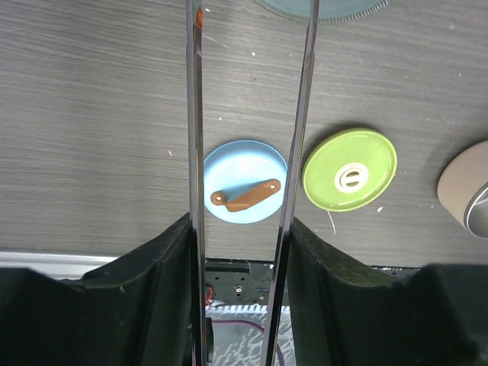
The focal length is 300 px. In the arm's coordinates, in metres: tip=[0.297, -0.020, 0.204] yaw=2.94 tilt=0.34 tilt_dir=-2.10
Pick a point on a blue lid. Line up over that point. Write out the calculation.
Blue lid: at (241, 164)
Where the gripper would land: (221, 102)
Gap right in the image: about 0.019 m
Gap up in the image: about -0.062 m
Image right, in the arm's axes = (cos(yaw), sin(yaw)) = (cos(2.94), sin(2.94)) = (-0.980, 0.200)
Image up, in the arm's axes = (-sin(yaw), cos(yaw)) = (-0.200, -0.980)
Move = gap right * image right + gap up * image up = 0.019 * (-0.980, 0.200) + (-0.062) * (-0.200, -0.980) = (-0.006, 0.065) m
Target = tip + move = (0.297, -0.020) + (-0.006, 0.065) = (0.291, 0.045) m
Length of the move = sqrt((-0.006)^2 + 0.065^2) = 0.065 m
Lined up before moving (within 0.02 m)? 0.065 >= 0.02, so no
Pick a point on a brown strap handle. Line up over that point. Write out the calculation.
Brown strap handle: at (256, 194)
Where the gripper would land: (221, 102)
Gap right in the image: about 0.035 m
Gap up in the image: about -0.098 m
Image right, in the arm's axes = (cos(yaw), sin(yaw)) = (cos(2.94), sin(2.94)) = (-0.980, 0.200)
Image up, in the arm's axes = (-sin(yaw), cos(yaw)) = (-0.200, -0.980)
Move = gap right * image right + gap up * image up = 0.035 * (-0.980, 0.200) + (-0.098) * (-0.200, -0.980) = (-0.015, 0.103) m
Target = tip + move = (0.297, -0.020) + (-0.015, 0.103) = (0.282, 0.083) m
Length of the move = sqrt((-0.015)^2 + 0.103^2) = 0.104 m
Lined up before moving (within 0.02 m)? 0.104 >= 0.02, so no
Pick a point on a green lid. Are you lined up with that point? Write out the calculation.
Green lid: at (349, 169)
Where the gripper would land: (221, 102)
Gap right in the image: about 0.151 m
Gap up in the image: about -0.081 m
Image right, in the arm's axes = (cos(yaw), sin(yaw)) = (cos(2.94), sin(2.94)) = (-0.980, 0.200)
Image up, in the arm's axes = (-sin(yaw), cos(yaw)) = (-0.200, -0.980)
Move = gap right * image right + gap up * image up = 0.151 * (-0.980, 0.200) + (-0.081) * (-0.200, -0.980) = (-0.132, 0.110) m
Target = tip + move = (0.297, -0.020) + (-0.132, 0.110) = (0.165, 0.090) m
Length of the move = sqrt((-0.132)^2 + 0.110^2) = 0.172 m
Lined up (within 0.02 m)? 0.172 >= 0.02, so no
